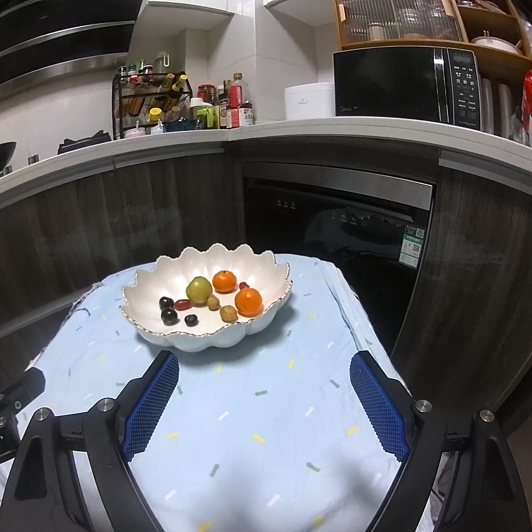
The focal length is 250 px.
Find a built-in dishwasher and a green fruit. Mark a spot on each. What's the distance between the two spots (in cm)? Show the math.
Built-in dishwasher: pixel (364, 222), depth: about 51.2 cm
Green fruit: pixel (200, 289), depth: about 42.5 cm
Offset across the image: about 35.8 cm
Depth offset = 51.2 - 42.5 = 8.7 cm
Total distance = sqrt(offset across the image^2 + depth offset^2) = sqrt(35.8^2 + 8.7^2) = 36.8 cm
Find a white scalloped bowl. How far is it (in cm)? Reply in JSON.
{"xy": [168, 279], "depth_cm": 48.0}
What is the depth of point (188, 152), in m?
0.66
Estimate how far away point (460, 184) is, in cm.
31.5
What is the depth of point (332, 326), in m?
0.38
